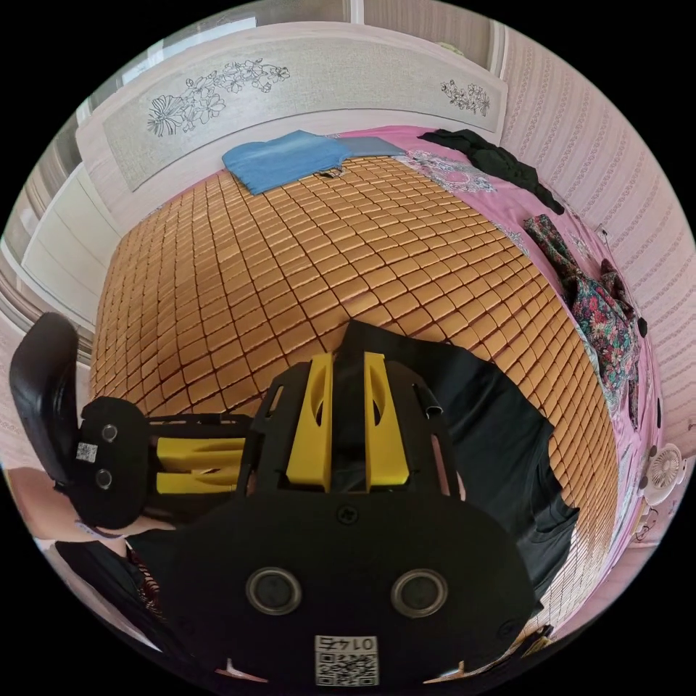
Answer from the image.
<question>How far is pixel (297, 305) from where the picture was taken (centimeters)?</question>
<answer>It's 22.5 centimeters away.</answer>
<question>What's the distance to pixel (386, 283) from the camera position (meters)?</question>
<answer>Looks like 0.238 meters.</answer>
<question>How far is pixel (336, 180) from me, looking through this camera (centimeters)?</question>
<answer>Roughly 33.1 centimeters from the viewpoint.</answer>
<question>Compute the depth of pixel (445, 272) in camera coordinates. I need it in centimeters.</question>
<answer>Close to 24.5 centimeters.</answer>
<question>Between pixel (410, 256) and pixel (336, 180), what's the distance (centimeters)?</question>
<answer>The distance is about 26.3 centimeters.</answer>
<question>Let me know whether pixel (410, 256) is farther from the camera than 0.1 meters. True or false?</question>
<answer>True</answer>
